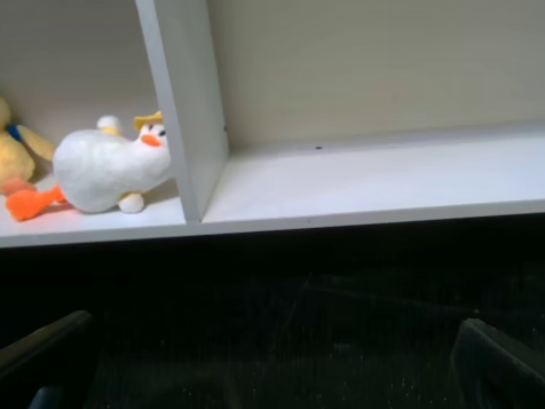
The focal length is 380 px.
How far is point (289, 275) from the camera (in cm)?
38.6
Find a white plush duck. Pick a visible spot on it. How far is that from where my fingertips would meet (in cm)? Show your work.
Where the fingertips would meet: pixel (277, 321), depth: about 9.9 cm
White plush duck: pixel (111, 167), depth: about 32.9 cm
Forward = object depth - fingertip depth = 32.9 - 9.9 = 23.0 cm
Right of the fingertips: about -14.5 cm
Down from the fingertips: about -6.4 cm
Straight-line distance = sqrt(forward^2 + right^2 + down^2) = sqrt(23.0^2 + (-14.5)^2 + (-6.4)^2) = 27.9 cm
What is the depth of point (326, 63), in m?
0.44
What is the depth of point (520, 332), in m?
0.30
